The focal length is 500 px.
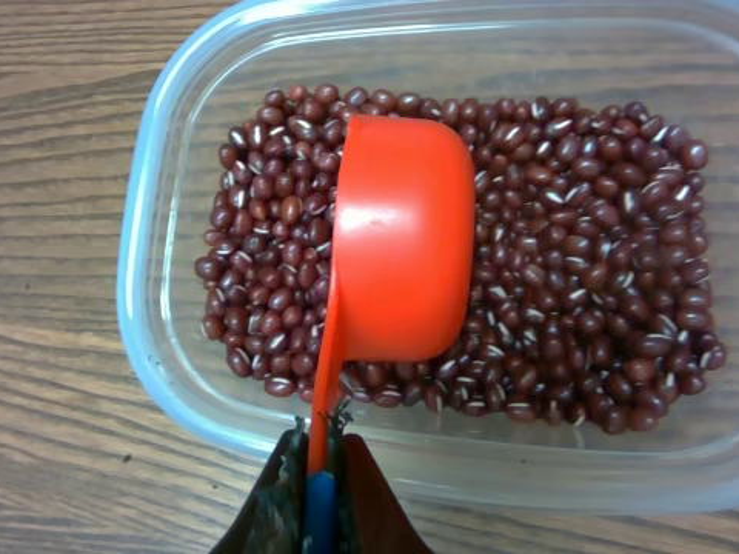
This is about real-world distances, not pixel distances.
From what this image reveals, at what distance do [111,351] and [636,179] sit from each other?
0.630 feet

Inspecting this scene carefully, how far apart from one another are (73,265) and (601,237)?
0.653ft

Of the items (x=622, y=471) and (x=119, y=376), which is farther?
(x=119, y=376)

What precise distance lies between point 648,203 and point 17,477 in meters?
0.24

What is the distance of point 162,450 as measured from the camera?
185 millimetres

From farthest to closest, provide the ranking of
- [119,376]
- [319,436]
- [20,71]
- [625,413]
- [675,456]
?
[20,71] > [119,376] > [675,456] > [625,413] > [319,436]

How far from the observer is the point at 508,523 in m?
0.16

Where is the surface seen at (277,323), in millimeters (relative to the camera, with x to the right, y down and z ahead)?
(-25, 13, 135)

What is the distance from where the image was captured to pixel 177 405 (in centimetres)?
11.2

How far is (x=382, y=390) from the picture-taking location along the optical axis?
14.0 cm

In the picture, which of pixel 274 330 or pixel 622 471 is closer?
pixel 274 330

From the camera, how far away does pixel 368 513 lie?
0.208 ft

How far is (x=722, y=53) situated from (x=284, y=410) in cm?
19.4

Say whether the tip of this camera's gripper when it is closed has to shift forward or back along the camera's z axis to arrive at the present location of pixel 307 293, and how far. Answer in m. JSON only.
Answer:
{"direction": "forward", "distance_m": 0.043}

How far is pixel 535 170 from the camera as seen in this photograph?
144 millimetres

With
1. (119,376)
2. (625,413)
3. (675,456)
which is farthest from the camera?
(119,376)

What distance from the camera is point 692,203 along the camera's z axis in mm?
136

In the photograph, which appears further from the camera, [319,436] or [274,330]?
[274,330]

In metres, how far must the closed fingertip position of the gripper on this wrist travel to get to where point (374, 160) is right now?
0.06

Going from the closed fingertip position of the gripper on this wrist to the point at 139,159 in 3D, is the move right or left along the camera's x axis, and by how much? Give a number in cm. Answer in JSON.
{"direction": "left", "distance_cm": 5.1}

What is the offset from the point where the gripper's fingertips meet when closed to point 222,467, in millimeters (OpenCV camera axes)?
(-47, 35, 86)

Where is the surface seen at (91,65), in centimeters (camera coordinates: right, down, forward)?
(-12.7, -9.7, 21.9)

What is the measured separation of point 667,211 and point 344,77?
0.12 m

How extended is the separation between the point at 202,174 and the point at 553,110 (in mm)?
133

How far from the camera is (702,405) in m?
0.16

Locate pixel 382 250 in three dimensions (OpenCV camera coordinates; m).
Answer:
(0.002, -0.005, 0.099)

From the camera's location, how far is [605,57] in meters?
0.18
